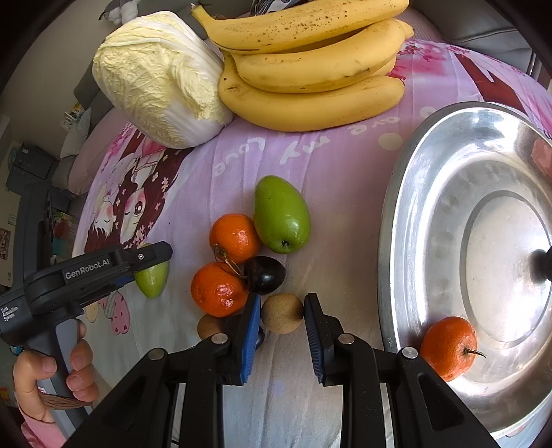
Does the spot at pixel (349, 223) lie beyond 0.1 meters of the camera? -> Yep
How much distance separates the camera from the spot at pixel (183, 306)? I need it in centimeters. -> 17.5 centimeters
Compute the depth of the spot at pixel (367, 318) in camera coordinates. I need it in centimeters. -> 11.6 centimeters
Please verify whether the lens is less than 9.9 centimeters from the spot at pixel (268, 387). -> Nope
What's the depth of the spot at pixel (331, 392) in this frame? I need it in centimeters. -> 11.1 centimeters
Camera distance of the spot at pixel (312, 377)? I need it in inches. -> 4.7 inches
